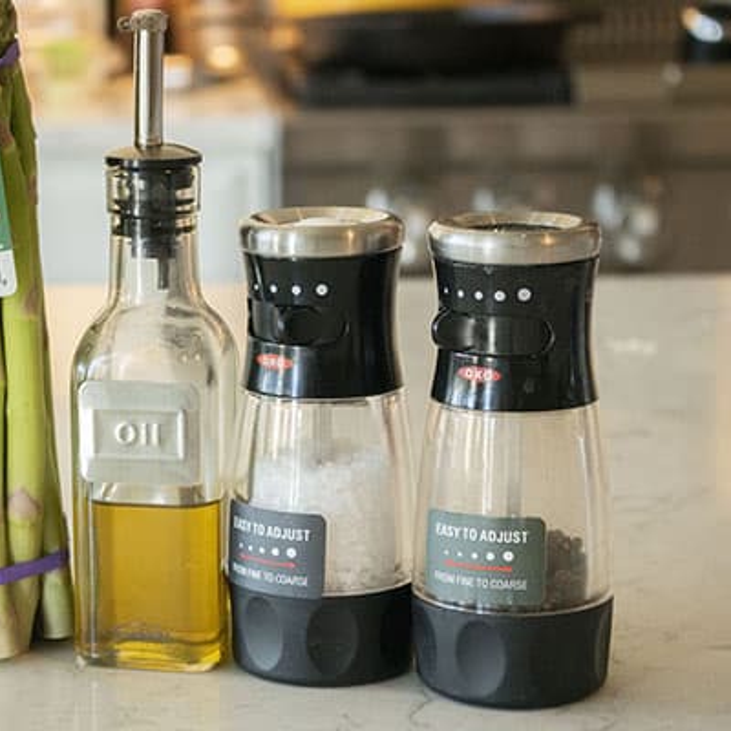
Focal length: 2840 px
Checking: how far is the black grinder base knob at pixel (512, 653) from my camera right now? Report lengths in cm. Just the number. 82.0
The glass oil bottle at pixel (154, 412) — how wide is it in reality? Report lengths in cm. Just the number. 4.6
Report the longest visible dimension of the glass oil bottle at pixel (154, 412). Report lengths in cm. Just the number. 19.4
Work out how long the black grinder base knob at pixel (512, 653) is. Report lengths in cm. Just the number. 5.6
